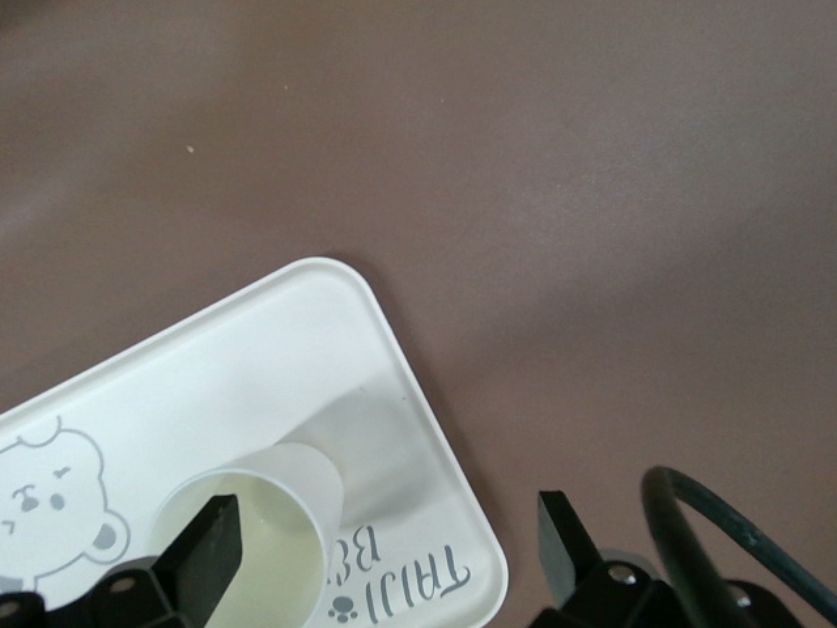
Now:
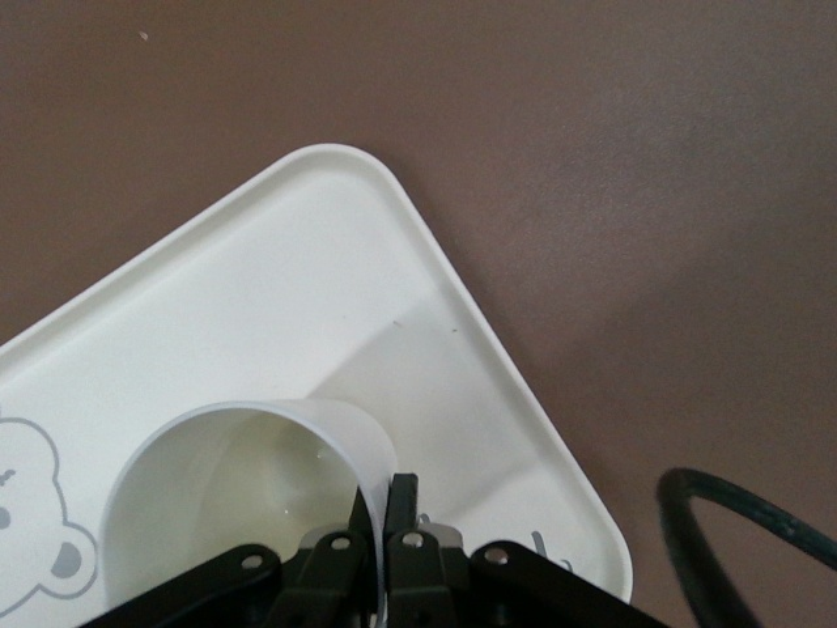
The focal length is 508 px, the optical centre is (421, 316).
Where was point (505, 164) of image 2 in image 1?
[451, 280]
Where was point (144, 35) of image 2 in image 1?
[190, 149]
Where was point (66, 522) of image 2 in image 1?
[106, 509]
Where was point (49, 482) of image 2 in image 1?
[95, 478]
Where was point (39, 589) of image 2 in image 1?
[83, 555]
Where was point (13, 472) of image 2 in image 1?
[68, 469]
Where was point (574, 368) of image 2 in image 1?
[486, 433]
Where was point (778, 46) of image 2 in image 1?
[655, 217]
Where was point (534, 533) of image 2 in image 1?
[446, 546]
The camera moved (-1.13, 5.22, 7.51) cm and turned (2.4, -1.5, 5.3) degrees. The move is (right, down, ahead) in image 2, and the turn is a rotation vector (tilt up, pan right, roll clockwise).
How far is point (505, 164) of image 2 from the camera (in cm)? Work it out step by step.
Same point in image 1: (451, 280)
Lens distortion: small
Without the rotation = (451, 280) rotated by (-2.4, 1.5, -5.3) degrees = (462, 298)
Shift in y = 298 - 164 = 134 px
Pixels from centre = 298 - 316 = -18 px
Depth = (focal length · move down - pixels from centre · move ahead) / shift = (508 · 5.22 - (-18) · 7.51) / 134 = (2651.76 - (-135.18)) / 134 = 2786.94 / 134 = 20.8 cm
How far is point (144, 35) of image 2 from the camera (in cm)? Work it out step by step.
Same point in image 1: (190, 149)
Lens distortion: small
Without the rotation = (190, 149) rotated by (-2.4, 1.5, -5.3) degrees = (195, 195)
Shift in y = 195 - 35 = 160 px
Pixels from centre = 195 - 316 = -121 px
Depth = (focal length · move down - pixels from centre · move ahead) / shift = (508 · 5.22 - (-121) · 7.51) / 160 = (2651.76 - (-908.71)) / 160 = 3560.47 / 160 = 22.3 cm
